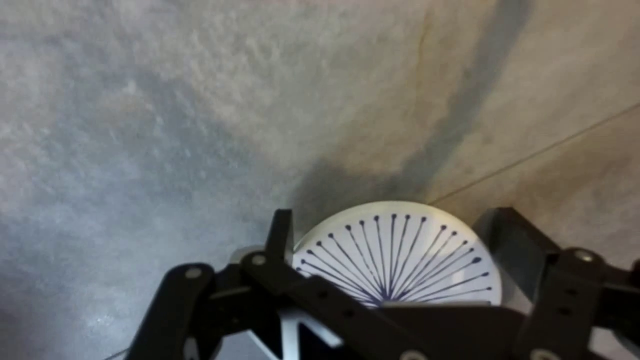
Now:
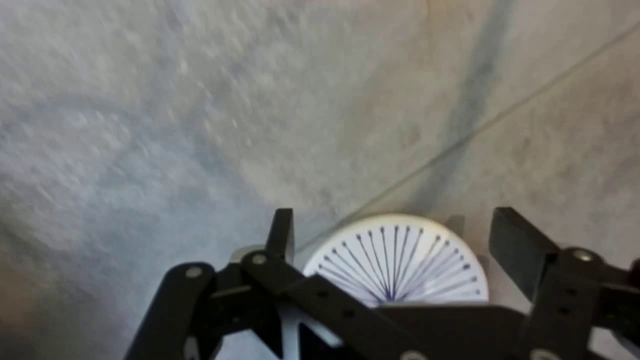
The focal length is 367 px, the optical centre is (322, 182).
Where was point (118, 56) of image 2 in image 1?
[52, 65]
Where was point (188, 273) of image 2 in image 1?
on the gripper
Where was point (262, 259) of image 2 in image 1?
on the gripper
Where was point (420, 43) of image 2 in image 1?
[406, 92]
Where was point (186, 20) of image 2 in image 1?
[138, 34]
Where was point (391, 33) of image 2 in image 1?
[376, 78]
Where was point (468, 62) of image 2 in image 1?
[457, 119]
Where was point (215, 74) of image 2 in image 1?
[168, 98]
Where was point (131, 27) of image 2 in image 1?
[70, 34]
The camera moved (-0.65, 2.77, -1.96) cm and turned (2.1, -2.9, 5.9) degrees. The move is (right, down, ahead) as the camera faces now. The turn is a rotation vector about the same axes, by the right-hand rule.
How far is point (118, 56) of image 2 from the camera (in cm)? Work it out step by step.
Same point in image 1: (52, 65)
Lens distortion: small
Without the rotation = (52, 65) rotated by (-2.1, 2.9, -5.9) degrees = (73, 110)
Disparity in y = 110 − 56 = 54 px
Pixels from centre = 110 − 182 = -72 px
Depth = (focal length × move down − pixels from centre × move ahead) / disparity = (367 × 2.77 − (-72) × (-1.96)) / 54 = (1016.59 − 141.12) / 54 = 875.47 / 54 = 16.2 cm
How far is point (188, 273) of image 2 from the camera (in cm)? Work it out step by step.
Same point in image 1: it moves with the camera, so can't triangulate
Depth by eye ≈ 10.7 cm
